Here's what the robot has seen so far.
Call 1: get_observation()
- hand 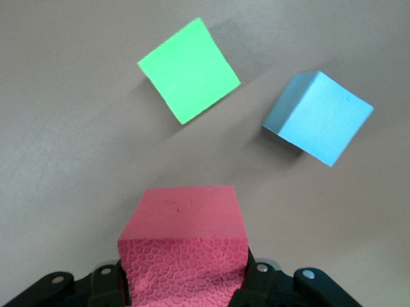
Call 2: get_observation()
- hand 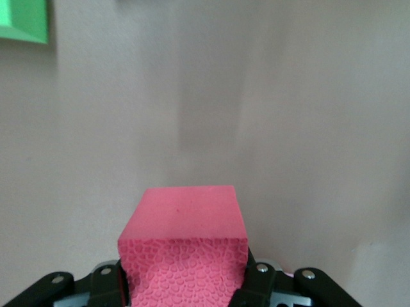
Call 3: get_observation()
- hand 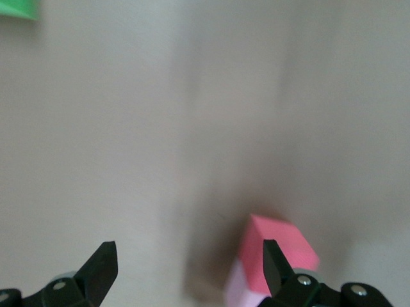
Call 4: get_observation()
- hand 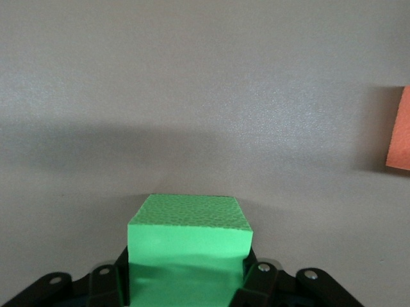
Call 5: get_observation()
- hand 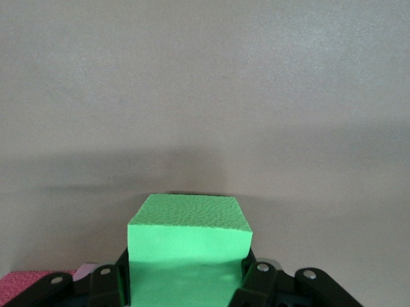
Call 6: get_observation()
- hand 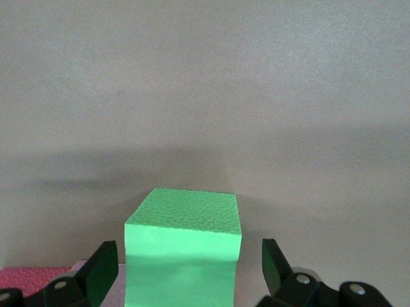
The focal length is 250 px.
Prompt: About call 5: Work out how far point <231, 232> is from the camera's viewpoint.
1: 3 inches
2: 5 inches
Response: 2

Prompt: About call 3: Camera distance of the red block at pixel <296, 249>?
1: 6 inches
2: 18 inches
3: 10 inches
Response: 3

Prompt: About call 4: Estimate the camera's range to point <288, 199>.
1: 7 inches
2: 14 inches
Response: 1

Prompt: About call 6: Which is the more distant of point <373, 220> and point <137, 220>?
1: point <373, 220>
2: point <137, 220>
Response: 1

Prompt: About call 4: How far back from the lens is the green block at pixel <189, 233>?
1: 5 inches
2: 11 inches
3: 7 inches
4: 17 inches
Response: 1

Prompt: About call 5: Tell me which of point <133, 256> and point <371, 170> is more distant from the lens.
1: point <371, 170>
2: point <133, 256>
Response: 1

